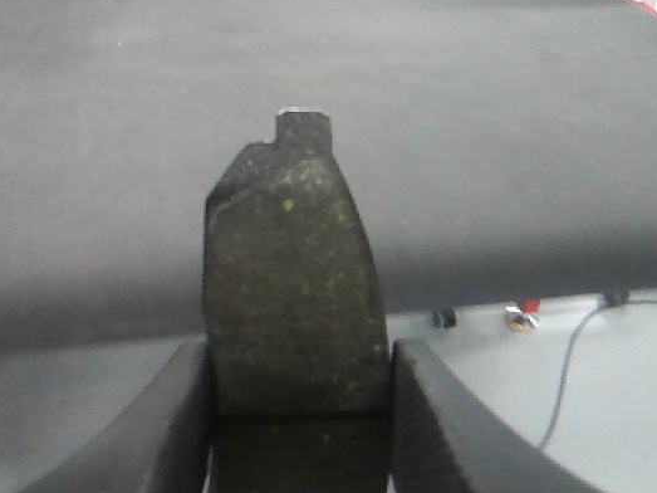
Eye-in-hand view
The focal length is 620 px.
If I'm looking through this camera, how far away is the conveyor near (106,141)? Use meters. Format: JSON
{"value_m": 0.60}
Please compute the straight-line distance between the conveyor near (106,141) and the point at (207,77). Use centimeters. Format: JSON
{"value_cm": 18}
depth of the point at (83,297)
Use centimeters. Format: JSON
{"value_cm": 46}
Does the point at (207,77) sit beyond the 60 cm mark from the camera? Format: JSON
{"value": true}
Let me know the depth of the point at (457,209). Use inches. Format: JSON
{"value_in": 22}
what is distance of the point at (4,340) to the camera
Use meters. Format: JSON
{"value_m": 0.45}
